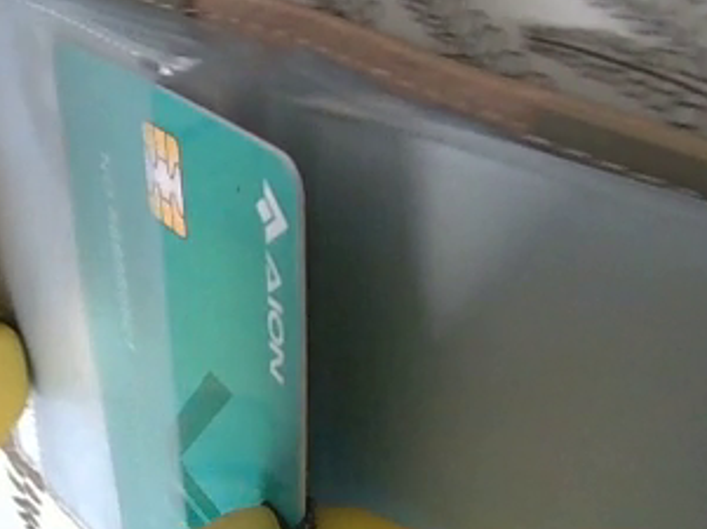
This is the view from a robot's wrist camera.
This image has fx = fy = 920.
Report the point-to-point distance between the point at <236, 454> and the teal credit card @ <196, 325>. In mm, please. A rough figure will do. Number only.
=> 14
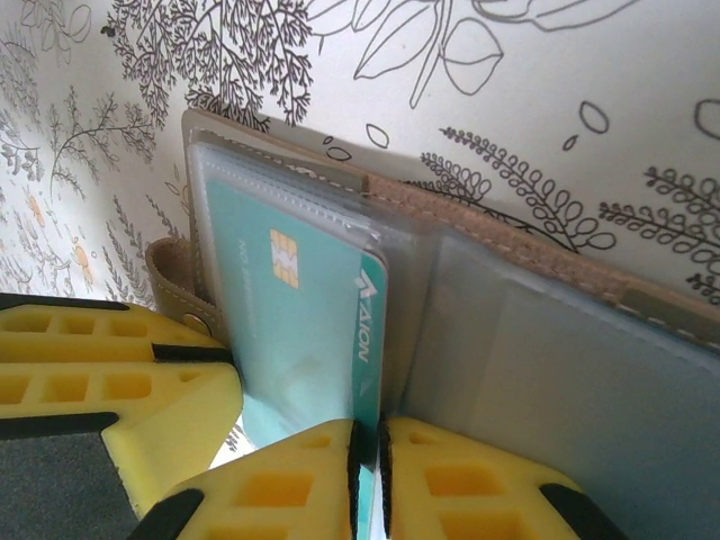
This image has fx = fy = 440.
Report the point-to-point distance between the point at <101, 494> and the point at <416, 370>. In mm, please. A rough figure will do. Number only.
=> 68
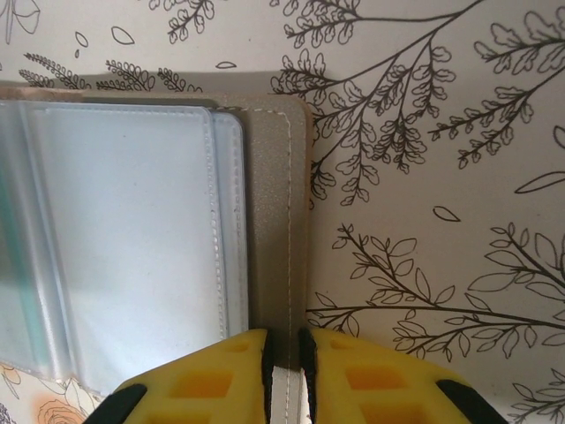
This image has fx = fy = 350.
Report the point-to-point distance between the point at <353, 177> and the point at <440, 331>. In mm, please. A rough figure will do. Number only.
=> 41
